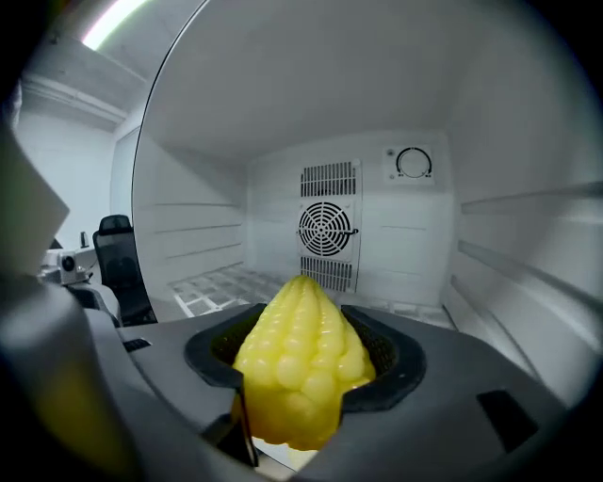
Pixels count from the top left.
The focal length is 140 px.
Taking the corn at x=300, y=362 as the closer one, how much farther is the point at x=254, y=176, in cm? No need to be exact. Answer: 21
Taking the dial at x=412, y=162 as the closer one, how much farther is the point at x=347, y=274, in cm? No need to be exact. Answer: 6
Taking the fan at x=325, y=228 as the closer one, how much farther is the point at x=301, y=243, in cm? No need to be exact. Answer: 3
